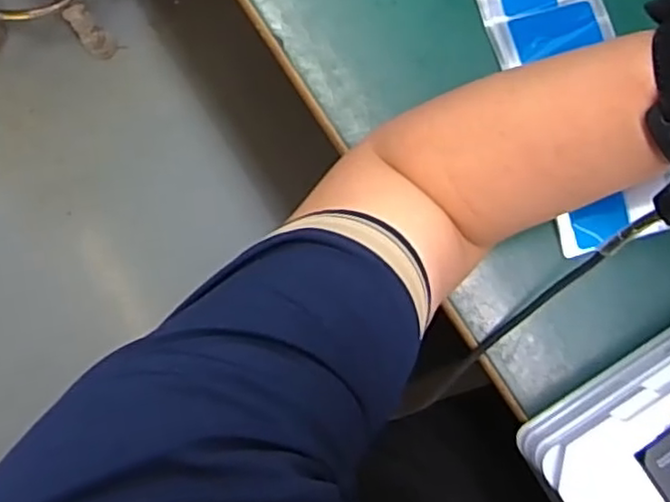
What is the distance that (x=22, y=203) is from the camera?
3.960ft

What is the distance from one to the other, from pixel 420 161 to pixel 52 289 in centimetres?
102.9

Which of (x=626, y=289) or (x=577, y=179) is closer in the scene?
(x=577, y=179)

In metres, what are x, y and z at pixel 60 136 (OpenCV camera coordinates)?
(-0.470, -0.201, 1.185)

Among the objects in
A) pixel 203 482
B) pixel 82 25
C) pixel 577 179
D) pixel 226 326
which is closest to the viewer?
pixel 203 482

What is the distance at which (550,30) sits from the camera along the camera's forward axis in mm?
406

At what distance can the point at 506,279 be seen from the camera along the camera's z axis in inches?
15.63

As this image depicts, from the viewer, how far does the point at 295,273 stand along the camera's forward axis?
27.0 cm

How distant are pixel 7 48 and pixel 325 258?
113.3 cm

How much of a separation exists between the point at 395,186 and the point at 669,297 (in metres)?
0.193

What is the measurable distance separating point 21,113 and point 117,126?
7.05 inches

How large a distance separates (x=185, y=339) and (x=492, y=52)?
275 mm

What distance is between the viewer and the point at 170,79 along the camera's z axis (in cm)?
116.5

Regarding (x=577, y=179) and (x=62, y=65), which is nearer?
(x=577, y=179)

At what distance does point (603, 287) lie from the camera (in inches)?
15.36

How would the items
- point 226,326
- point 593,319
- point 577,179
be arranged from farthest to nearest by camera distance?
point 593,319
point 577,179
point 226,326

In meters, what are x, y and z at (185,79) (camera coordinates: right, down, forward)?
(-0.258, -0.299, 1.169)

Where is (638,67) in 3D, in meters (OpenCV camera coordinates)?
(0.120, -0.073, 0.255)

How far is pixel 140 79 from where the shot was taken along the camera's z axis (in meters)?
1.170

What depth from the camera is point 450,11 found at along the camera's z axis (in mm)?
418

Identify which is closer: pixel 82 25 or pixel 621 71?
pixel 621 71

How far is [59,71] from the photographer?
3.879ft

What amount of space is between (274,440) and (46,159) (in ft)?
3.662
